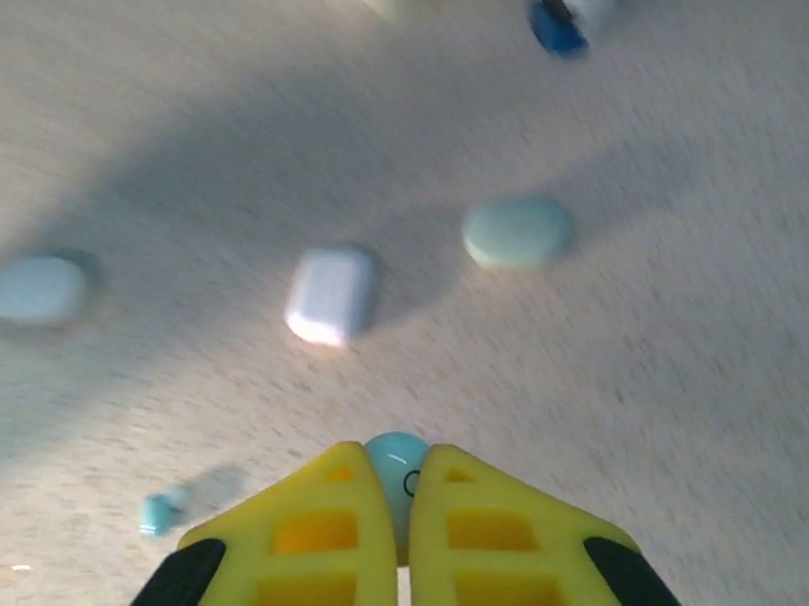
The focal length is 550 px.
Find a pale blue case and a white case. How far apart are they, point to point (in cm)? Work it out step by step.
Pale blue case: at (32, 288), depth ≈ 33.2 cm
White case: at (330, 296), depth ≈ 31.6 cm
Difference across the image ≈ 18.5 cm
Depth difference = 33.2 − 31.6 = 1.6 cm
Total distance = √(difference across the image² + depth difference²) = √(18.5² + 1.6²) = 18.6 cm
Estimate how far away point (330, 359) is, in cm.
32.3
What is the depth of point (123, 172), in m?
0.394
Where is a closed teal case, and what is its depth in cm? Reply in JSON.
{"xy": [516, 232], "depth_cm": 31.8}
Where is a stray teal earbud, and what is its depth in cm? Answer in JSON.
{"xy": [158, 508], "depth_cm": 28.6}
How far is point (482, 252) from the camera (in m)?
0.317
